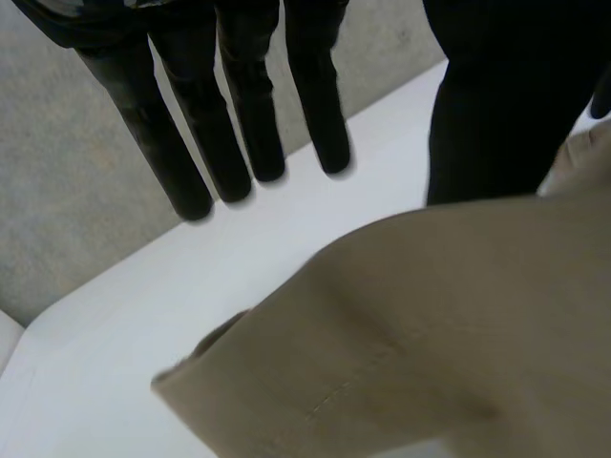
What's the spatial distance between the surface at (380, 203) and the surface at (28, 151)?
48.2 cm.
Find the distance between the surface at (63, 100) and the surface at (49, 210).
16.0 cm.
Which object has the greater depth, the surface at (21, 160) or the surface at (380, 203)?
The surface at (21, 160).
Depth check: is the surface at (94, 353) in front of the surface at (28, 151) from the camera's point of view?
Yep.
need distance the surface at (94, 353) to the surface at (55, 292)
25.9 cm.
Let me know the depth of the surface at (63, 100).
50.3 cm.
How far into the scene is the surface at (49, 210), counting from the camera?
54.5 cm.
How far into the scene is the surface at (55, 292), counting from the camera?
58.9 cm.
